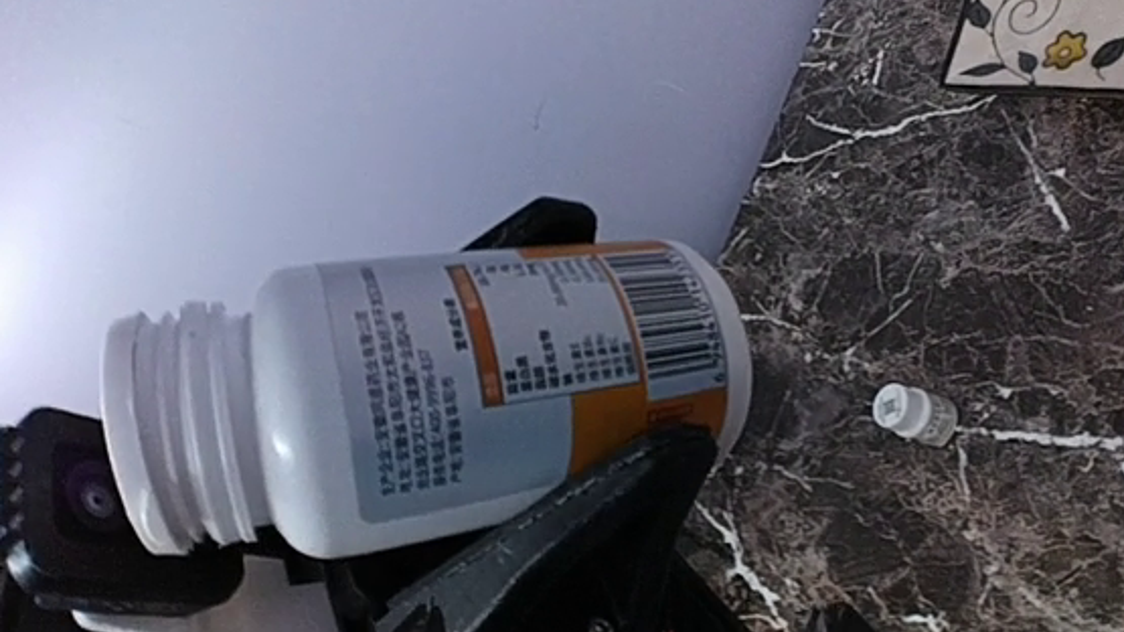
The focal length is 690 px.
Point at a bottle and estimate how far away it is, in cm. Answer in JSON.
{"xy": [393, 402], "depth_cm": 9.3}
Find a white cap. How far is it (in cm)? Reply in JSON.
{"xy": [902, 408], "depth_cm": 35.5}
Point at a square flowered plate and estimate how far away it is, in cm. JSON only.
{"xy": [1114, 27], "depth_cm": 34.2}
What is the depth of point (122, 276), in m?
0.521
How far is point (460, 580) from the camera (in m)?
0.115
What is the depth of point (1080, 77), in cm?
35.6
